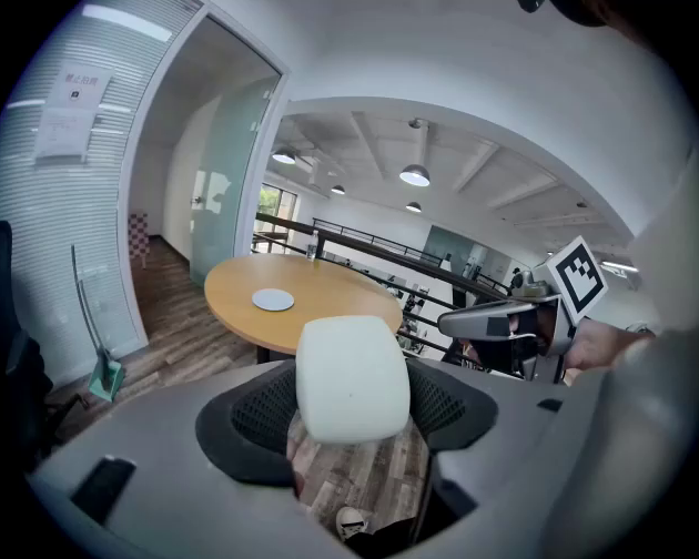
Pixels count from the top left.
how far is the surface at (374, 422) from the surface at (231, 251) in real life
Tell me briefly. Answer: ~174 cm
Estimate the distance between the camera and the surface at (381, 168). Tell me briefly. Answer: Roughly 513 cm from the viewpoint.
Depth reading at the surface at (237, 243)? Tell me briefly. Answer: 135 cm.
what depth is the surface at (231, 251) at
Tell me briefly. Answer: Around 136 cm.
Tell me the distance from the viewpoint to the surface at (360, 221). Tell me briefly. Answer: Close to 690 cm.
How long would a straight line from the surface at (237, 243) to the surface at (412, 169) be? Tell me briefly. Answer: approx 264 cm
